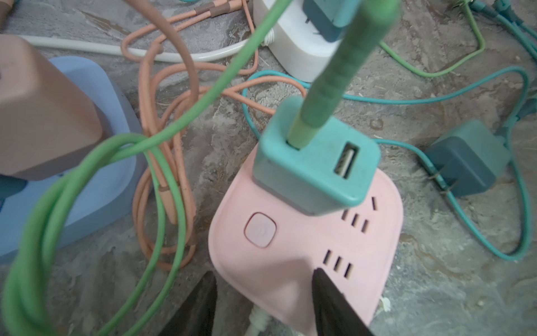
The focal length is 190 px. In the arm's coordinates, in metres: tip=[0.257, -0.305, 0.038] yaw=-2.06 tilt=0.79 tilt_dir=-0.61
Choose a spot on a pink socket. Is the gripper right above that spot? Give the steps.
Pink socket: at (290, 247)
Going straight down, the gripper lands at: (262, 281)
Error right in the picture ≈ 0.015 m
Error up in the picture ≈ 0.015 m
Picture right, in the arm's axes = (cos(yaw), sin(yaw)) = (cos(-2.06), sin(-2.06)) = (-0.470, -0.883)
Picture up, in the arm's axes = (-sin(yaw), cos(yaw)) = (0.883, -0.470)
Move = error right × picture right + error up × picture up = 0.015 × (-0.470, -0.883) + 0.015 × (0.883, -0.470) = (0.006, -0.020) m
Target = tip + move = (0.257, -0.305) + (0.006, -0.020) = (0.263, -0.325) m
Length of the move = √(0.006² + (-0.020)²) = 0.021 m
Lined up (within 0.02 m)? 0.021 ≥ 0.02, so no
